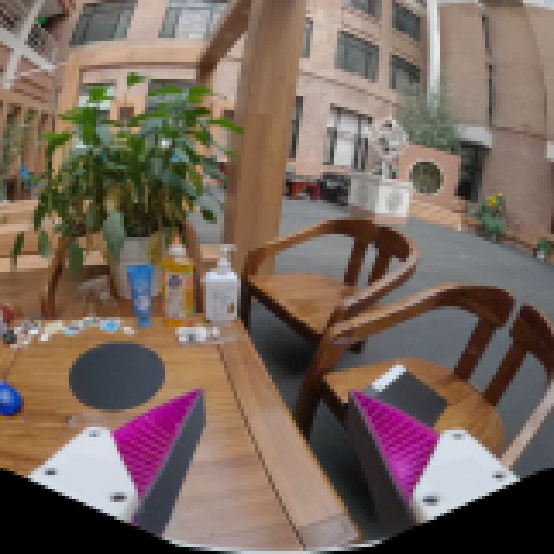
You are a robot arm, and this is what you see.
**Depth of the curved wooden armchairs at pixel (356, 273) from the viewer (feet)?**
5.3 feet from the camera.

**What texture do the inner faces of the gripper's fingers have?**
They are covered in fine parallel ridges.

**Which one's nearer, the potted plant at pixel (125, 160) or the point at pixel (235, 469)?**
the point at pixel (235, 469)

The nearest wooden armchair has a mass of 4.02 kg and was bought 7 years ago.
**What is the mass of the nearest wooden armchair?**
4.02 kg

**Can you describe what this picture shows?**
A gripper with two fingers is held over a wooden table with bottles and a dark round mat, beside wooden armchairs and a leafy plant, with large buildings behind.

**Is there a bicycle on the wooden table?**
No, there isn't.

